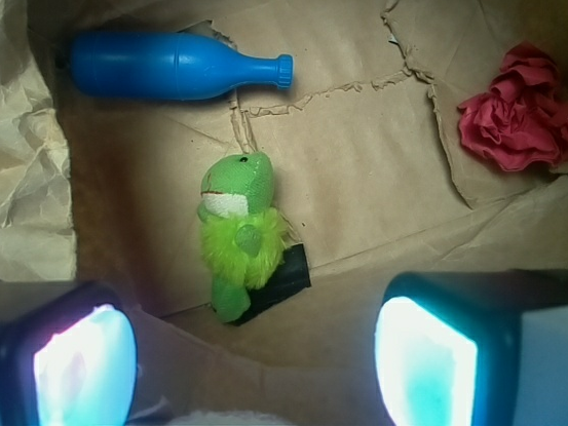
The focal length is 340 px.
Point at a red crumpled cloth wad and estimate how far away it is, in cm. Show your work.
Position in the image: (524, 110)
Edge pixels: (464, 149), (565, 90)
Size in pixels = sqrt((565 - 464)**2 + (149 - 90)**2) = 117 px
True size ~ 5.3 cm
Depth = focal length * true size / size in pixels = 340 * 5.3 / 117 = 15.4 cm
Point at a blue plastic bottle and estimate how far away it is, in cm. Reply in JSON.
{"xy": [172, 67], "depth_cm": 16.7}
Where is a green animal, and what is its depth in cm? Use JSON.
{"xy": [238, 225], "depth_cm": 15.3}
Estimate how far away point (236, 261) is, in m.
0.15
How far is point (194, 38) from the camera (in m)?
0.17
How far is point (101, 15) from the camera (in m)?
0.18
